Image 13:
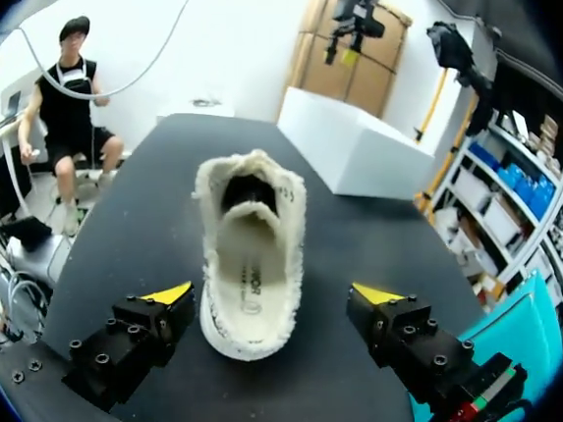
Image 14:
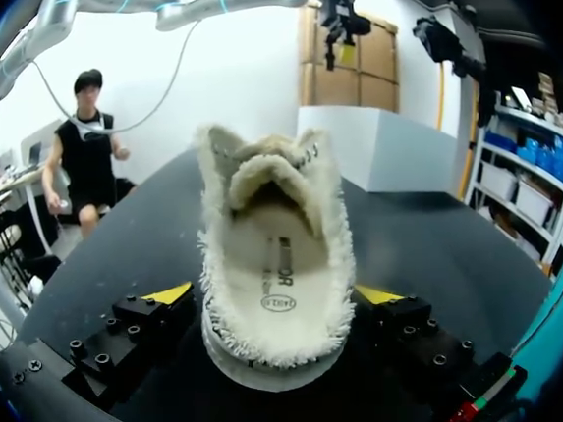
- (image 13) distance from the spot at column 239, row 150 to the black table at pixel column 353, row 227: 0.28 m
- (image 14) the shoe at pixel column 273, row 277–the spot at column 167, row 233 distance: 0.13 m
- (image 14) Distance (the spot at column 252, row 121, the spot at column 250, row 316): 1.47 m
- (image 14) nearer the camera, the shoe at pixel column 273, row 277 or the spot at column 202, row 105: the shoe at pixel column 273, row 277
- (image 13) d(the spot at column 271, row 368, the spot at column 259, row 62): 1.53 m
